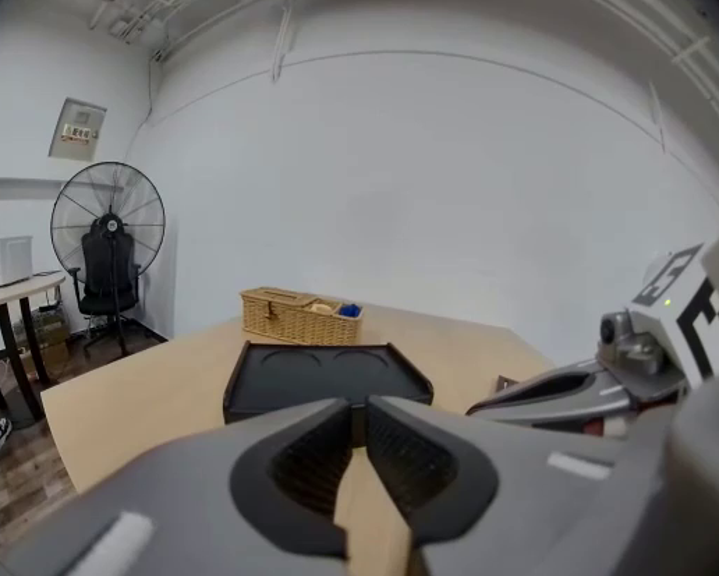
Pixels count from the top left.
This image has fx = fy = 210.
In this photo, of the box located at (326,377) and pixel (223,229), the more distant one is pixel (223,229).
A string stretched from pixel (282,130) to the box located at (326,377) would measure 128 cm.
Pixel (282,130) appears at a camera distance of 97 cm.
In this image, the depth of pixel (537,292) is roughly 81 cm.
Pixel (364,151) has a depth from the camera of 90 cm.
The camera is separated from pixel (222,198) by 111 cm.
